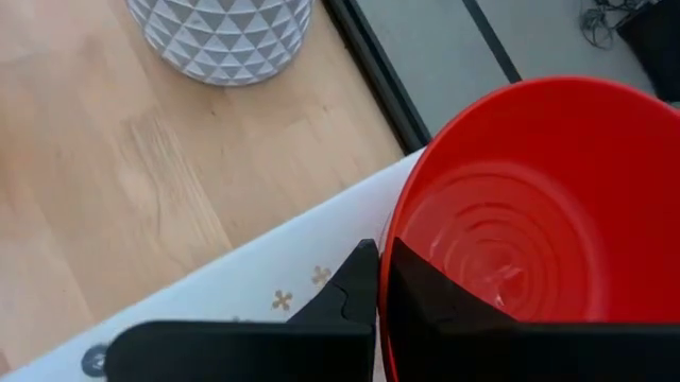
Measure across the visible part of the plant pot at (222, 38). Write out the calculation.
Real span ~ 10.5 cm
Opposite edges: (149, 42), (302, 42)
Span in the image = 302 - 149 = 153 px
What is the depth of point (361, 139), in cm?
28.8
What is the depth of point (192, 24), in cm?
19.3
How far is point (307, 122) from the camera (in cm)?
27.9
